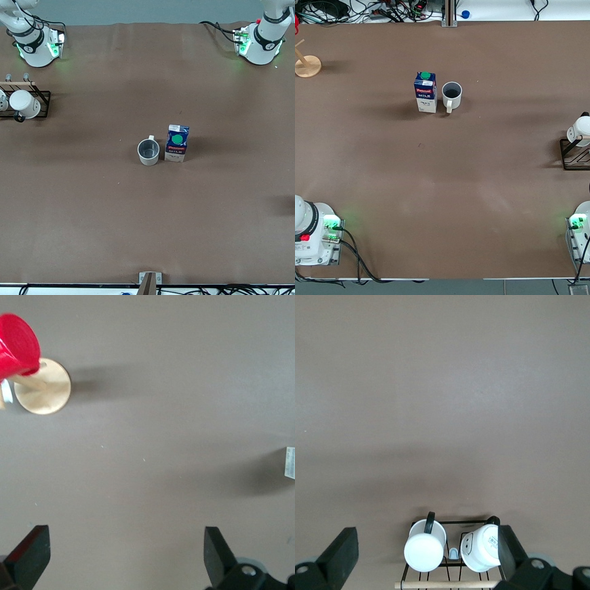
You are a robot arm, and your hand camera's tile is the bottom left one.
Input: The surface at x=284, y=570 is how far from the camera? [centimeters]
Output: About 64.9 centimeters.
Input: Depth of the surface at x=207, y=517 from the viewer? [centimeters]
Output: About 63.1 centimeters.
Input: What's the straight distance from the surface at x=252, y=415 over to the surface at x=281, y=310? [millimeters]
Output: About 243 millimeters.
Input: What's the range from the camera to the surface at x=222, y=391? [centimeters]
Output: About 60.8 centimeters.
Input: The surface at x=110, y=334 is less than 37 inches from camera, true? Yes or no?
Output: Yes.
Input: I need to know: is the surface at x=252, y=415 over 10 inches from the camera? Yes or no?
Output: Yes.
